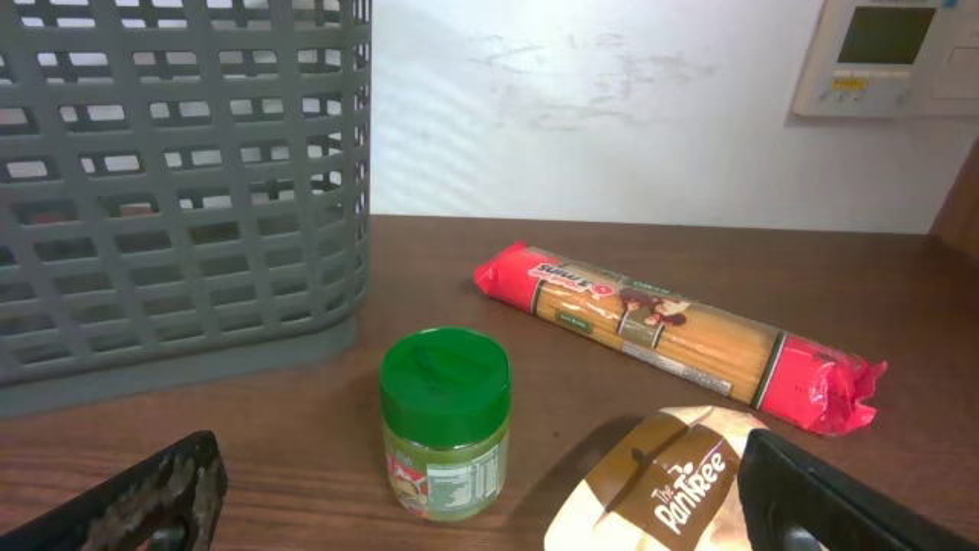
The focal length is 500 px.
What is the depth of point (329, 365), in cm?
37.4
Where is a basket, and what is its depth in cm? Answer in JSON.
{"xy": [185, 106], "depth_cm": 25.3}
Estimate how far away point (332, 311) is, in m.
0.360
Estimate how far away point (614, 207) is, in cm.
61.8
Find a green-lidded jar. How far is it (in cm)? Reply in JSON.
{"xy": [447, 365], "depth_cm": 25.0}
